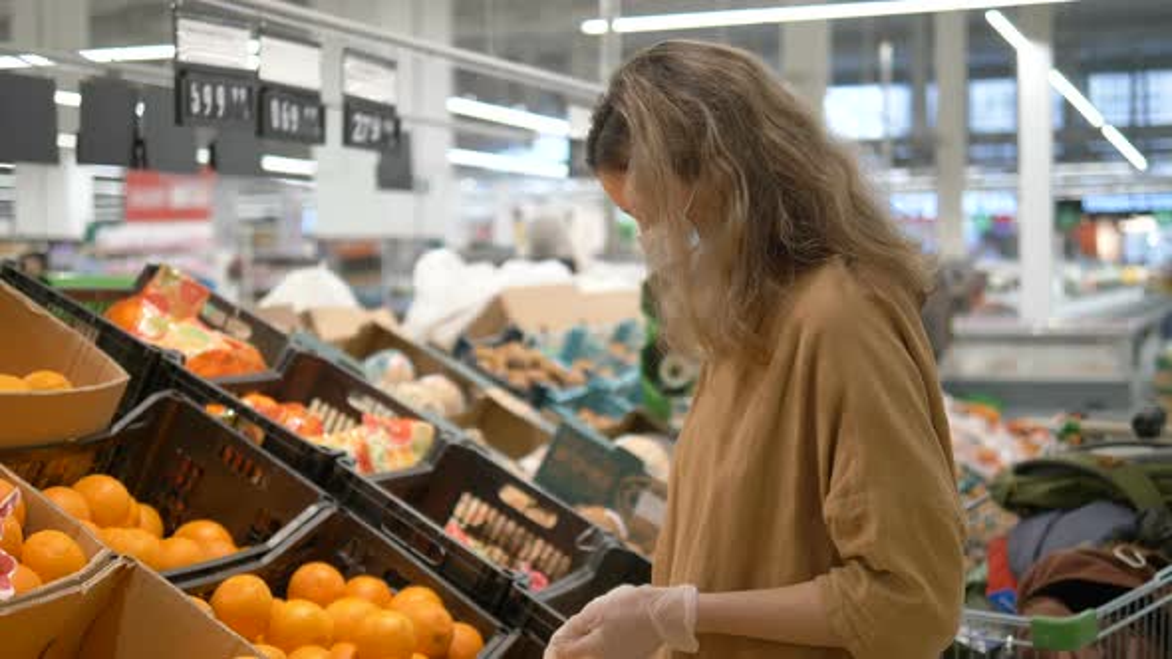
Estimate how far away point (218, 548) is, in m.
2.136
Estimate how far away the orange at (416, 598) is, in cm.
211.7
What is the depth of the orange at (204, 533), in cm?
219.9
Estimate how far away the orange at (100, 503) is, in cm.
210.9
